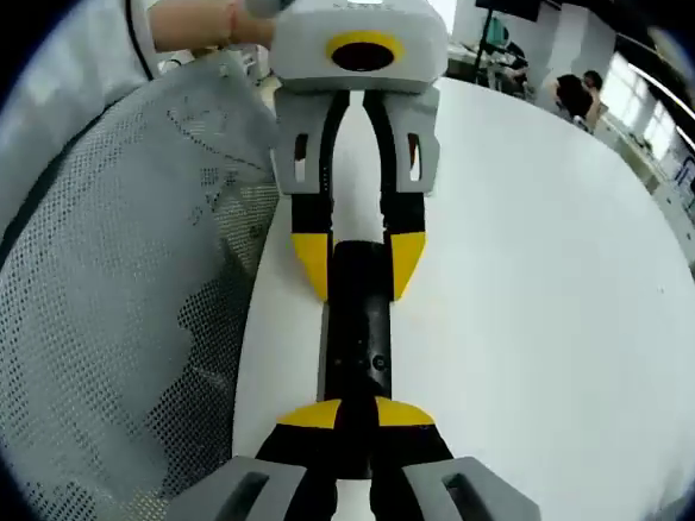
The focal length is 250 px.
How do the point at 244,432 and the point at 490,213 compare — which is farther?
the point at 490,213

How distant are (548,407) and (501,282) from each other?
0.362ft

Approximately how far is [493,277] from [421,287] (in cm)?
6.5

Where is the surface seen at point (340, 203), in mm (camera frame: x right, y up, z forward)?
(-6, 52, 227)

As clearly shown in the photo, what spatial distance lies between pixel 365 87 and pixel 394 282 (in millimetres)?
122

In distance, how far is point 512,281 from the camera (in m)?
0.18

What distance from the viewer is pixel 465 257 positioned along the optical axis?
19.1cm

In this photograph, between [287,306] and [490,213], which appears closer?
[287,306]

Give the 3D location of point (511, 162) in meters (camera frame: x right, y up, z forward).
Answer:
(0.229, 0.143, 0.282)

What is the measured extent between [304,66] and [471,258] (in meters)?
0.18

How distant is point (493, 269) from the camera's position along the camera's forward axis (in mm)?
185

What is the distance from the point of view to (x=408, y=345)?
154 mm

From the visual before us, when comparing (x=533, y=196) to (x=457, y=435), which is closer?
(x=457, y=435)

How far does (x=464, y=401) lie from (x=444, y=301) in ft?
0.24

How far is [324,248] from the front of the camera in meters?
0.16

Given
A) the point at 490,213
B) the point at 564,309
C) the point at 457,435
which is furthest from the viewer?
the point at 490,213

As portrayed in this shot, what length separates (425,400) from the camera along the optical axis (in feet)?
0.44

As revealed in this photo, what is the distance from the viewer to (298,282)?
0.18 meters

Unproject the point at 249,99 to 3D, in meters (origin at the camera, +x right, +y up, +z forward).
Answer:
(-0.110, 0.182, 0.224)

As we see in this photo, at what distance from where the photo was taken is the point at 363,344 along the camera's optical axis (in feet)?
0.49

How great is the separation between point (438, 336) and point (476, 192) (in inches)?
6.65

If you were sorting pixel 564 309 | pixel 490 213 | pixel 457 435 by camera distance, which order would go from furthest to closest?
pixel 490 213
pixel 564 309
pixel 457 435

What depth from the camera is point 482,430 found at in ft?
0.38
